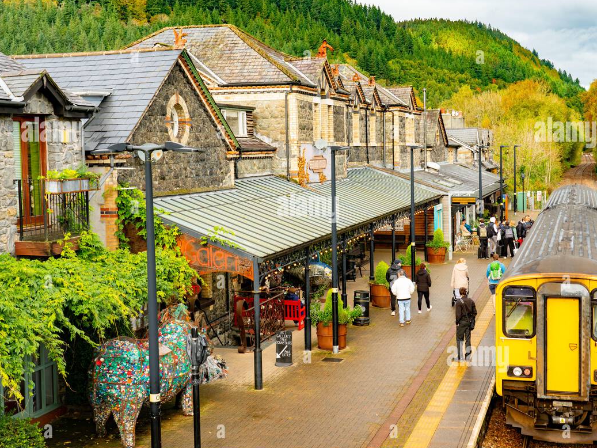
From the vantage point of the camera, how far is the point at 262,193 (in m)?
21.2

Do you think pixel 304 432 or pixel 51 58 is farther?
pixel 51 58

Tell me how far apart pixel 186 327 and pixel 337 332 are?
5743 mm

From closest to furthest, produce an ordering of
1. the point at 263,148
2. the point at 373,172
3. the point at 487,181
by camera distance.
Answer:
the point at 263,148, the point at 373,172, the point at 487,181

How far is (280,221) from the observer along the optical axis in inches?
733

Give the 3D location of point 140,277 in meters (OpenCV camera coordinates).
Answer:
(-2.66, 0.90, 12.29)

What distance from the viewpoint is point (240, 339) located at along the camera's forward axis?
1826 centimetres

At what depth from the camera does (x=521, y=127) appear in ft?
247

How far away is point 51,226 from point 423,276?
38.3 feet

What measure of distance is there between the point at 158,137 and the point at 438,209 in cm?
2240

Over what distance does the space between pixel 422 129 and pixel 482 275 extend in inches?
751

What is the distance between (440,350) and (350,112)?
16724mm

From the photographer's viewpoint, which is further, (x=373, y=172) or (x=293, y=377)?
(x=373, y=172)

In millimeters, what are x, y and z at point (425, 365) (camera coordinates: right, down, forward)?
(2852, 3195, 16343)

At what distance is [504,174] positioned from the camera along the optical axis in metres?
63.6

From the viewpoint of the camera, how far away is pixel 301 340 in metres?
19.3

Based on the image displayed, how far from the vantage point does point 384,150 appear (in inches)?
1522

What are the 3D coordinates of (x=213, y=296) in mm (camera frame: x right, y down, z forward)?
(-2254, 1912, 19303)

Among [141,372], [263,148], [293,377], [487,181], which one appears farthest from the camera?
[487,181]

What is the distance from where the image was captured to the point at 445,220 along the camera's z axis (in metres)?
37.1

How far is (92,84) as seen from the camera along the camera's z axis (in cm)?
1735

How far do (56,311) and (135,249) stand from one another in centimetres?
517

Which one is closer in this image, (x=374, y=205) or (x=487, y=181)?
(x=374, y=205)
